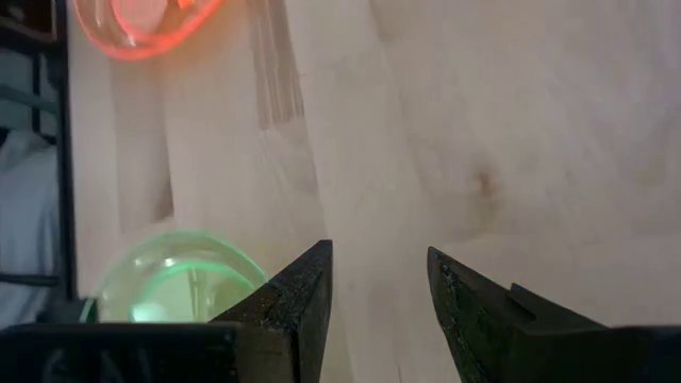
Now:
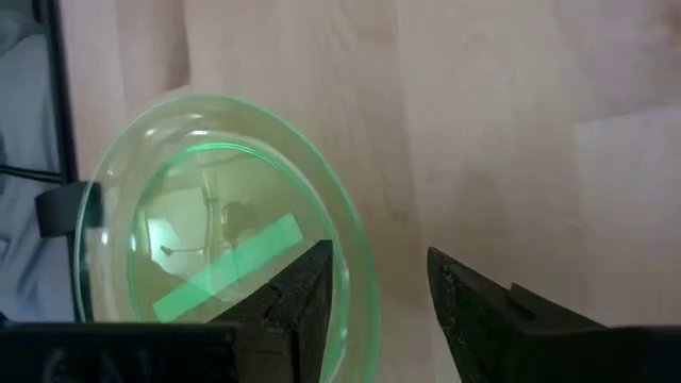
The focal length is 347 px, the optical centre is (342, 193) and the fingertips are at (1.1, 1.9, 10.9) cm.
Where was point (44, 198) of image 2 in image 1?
[45, 316]
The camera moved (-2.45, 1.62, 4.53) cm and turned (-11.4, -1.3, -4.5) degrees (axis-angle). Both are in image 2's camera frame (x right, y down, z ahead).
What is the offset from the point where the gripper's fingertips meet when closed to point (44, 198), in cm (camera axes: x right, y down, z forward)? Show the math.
Same point in image 1: (45, 316)
Lens distortion: small
With the camera's turn undone = (45, 316) rotated by (11.4, 1.3, 4.5) degrees = (65, 220)
Shift in y = 220 − 198 = 22 px
Pixels from centre = 220 − 193 = 27 px
Depth = (focal length × move down − pixels from centre × move ahead) ÷ shift = (347 × 1.62 − 27 × 4.53) ÷ 22 = (562.14 − 122.31) ÷ 22 = 439.83 ÷ 22 = 20.0 cm
Right of the camera ≈ -17.4 cm
Down from the camera ≈ 0.3 cm
From the fingertips = (right, down, depth) − fingertips = (-17.4, 0.3, 20.0) − (1.1, 1.9, 10.9) = (-18.5, -1.6, 9.1) cm
Between the fingers? no
